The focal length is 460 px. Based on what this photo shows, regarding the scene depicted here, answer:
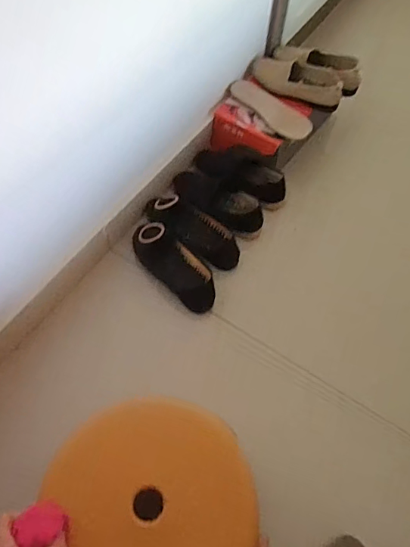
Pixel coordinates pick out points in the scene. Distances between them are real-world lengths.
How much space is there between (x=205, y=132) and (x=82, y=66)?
0.41 m

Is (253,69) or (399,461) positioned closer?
(399,461)

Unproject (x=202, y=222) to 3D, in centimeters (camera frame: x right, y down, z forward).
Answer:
(-0.6, -11.5, 102.6)

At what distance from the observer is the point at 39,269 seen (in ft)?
2.77

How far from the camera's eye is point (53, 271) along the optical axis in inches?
34.52

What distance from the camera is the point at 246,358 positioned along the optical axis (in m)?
0.89

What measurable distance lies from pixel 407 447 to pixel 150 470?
53.2 cm

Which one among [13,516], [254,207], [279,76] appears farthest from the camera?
[279,76]

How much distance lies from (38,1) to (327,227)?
785mm

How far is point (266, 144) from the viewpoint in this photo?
42.09 inches

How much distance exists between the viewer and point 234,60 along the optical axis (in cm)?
110.7

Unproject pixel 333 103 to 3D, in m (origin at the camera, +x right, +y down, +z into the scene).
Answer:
(0.311, -0.414, 1.124)

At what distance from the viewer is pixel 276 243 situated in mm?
1061

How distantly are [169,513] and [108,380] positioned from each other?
36.0 centimetres

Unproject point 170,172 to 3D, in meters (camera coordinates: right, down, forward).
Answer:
(-0.081, -0.239, 1.080)

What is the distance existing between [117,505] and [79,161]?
1.875 feet

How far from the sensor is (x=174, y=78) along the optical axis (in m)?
0.94

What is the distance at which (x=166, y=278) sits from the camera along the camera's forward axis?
962mm

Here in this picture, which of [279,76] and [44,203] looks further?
[279,76]

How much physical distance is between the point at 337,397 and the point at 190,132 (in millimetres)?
667

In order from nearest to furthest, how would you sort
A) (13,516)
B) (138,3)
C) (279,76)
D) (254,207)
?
(13,516), (138,3), (254,207), (279,76)

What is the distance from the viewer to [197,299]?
37.09 inches

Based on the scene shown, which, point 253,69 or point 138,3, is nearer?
point 138,3
